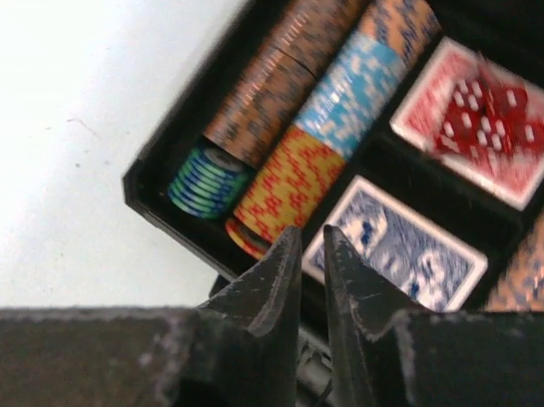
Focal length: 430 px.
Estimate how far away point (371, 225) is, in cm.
25.6
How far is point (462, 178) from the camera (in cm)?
25.5
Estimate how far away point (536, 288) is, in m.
0.23
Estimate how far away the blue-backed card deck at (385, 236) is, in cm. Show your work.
Real span ≈ 9.1 cm
Endpoints: (336, 205), (470, 291)
Span in the image = sqrt((470 - 336)^2 + (291 - 205)^2) = 159 px
Depth = focal length * real span / span in the image = 430 * 9.1 / 159 = 24.6 cm
